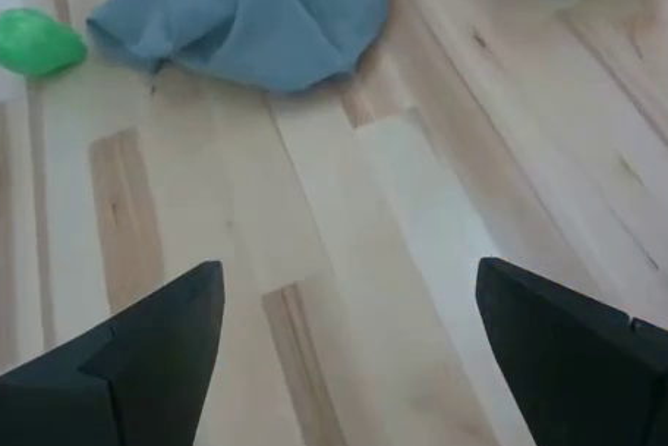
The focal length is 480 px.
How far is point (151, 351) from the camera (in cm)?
6.9
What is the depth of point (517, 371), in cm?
9.0
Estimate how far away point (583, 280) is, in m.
0.240
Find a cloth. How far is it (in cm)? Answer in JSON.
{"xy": [254, 3], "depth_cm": 29.4}
